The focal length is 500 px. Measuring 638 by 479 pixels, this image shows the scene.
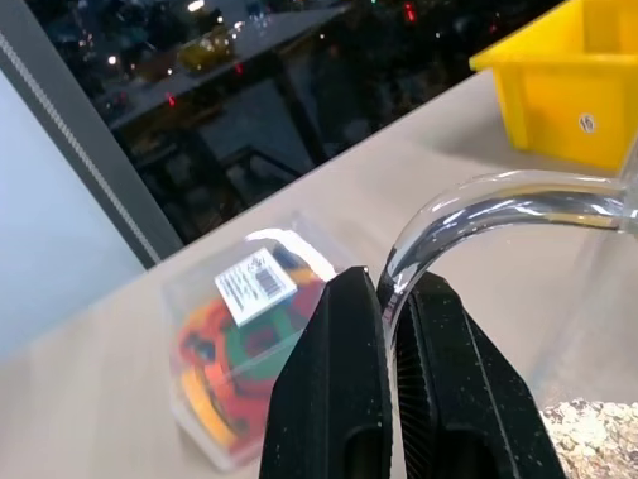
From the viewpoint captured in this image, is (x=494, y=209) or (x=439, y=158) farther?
(x=439, y=158)

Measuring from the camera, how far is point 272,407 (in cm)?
6.4

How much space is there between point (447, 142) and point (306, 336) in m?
0.389

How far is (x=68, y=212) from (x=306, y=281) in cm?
42.4

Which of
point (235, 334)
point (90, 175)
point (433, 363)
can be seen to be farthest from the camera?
point (90, 175)

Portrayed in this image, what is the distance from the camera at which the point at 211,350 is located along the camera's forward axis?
0.233 metres

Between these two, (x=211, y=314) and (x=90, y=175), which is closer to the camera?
(x=211, y=314)

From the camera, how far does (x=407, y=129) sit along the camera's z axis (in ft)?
1.598

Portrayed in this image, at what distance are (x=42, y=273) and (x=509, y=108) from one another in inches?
20.00

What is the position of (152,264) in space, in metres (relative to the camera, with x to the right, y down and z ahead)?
(-0.203, 0.031, 0.615)

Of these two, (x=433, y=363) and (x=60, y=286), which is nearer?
(x=433, y=363)

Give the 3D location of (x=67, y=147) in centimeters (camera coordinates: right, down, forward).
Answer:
(-27.4, -10.1, 55.0)

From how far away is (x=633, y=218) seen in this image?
0.252 ft

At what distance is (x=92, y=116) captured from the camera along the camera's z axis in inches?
21.93

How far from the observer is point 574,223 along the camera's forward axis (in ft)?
0.249

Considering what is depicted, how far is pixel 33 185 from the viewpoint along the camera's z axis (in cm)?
54.1

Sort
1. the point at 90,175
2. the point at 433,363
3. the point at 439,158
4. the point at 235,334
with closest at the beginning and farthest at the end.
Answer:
the point at 433,363, the point at 235,334, the point at 439,158, the point at 90,175

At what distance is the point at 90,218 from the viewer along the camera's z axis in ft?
1.885

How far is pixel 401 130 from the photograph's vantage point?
0.490 meters

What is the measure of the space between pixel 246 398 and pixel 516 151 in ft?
0.913

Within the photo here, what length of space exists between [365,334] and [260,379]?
0.153 meters

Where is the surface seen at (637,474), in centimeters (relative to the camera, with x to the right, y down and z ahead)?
(9.7, 7.2, 14.7)

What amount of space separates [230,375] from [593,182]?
0.571 feet
